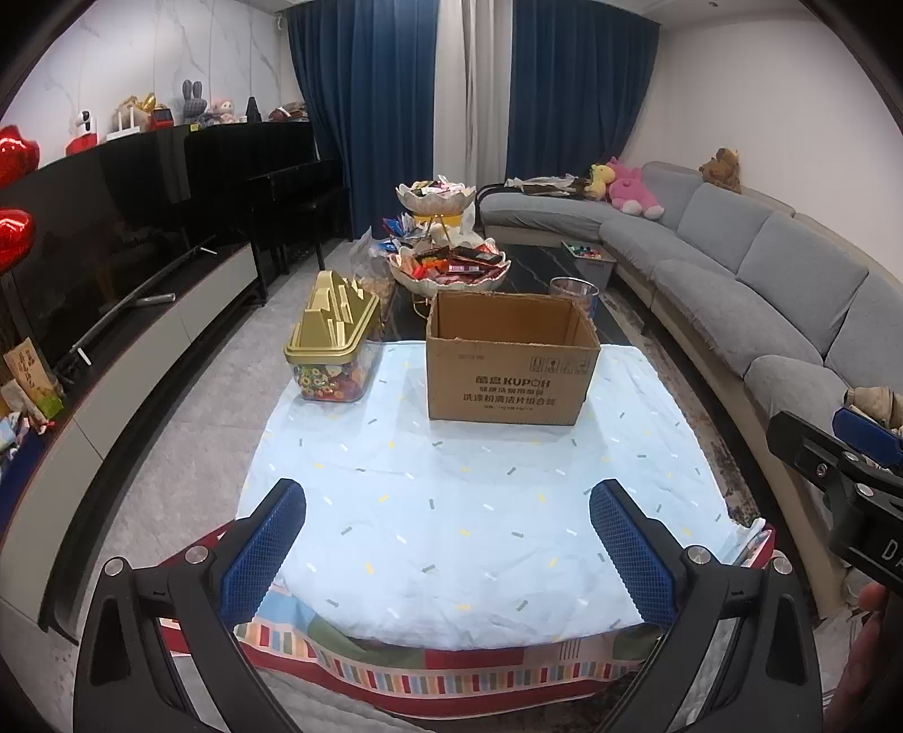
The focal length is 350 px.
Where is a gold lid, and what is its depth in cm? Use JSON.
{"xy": [333, 344], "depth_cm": 50.7}
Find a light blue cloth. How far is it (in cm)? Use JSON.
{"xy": [451, 508], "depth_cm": 41.9}
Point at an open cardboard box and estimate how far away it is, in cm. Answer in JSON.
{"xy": [511, 361], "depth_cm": 45.1}
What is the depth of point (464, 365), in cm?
46.2
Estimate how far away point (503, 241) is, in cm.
202.6
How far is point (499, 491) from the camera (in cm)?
43.6
